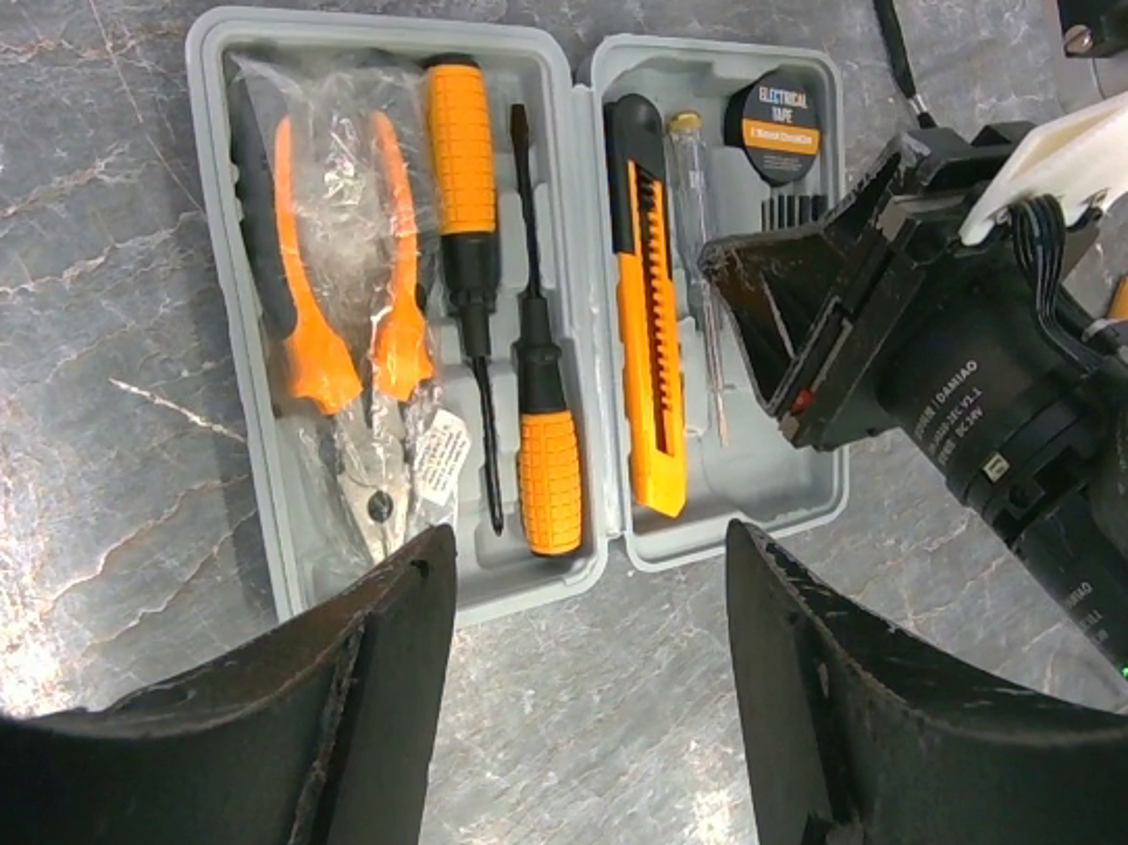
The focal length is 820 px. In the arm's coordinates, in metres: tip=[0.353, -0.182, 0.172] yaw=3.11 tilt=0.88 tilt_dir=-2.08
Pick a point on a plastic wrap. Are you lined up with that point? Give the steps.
Plastic wrap: at (329, 146)
Spot straight below the gripper: (389, 459)
Offset right in the picture ~ -0.017 m
Offset up in the picture ~ 0.097 m
Picture right, in the arm's axes = (cos(yaw), sin(yaw)) = (cos(3.11), sin(3.11)) = (-1.000, 0.032)
Picture up, in the arm's axes = (-sin(yaw), cos(yaw)) = (-0.032, -1.000)
Move = offset right * picture right + offset up * picture up = -0.017 * (-1.000, 0.032) + 0.097 * (-0.032, -1.000) = (0.014, -0.098) m
Goal = tip + move = (0.353, -0.182) + (0.014, -0.098) = (0.367, -0.280) m
Length of the move = sqrt(0.014**2 + (-0.098)**2) = 0.099 m
Lined up (within 0.02 m)? 0.099 >= 0.02, so no
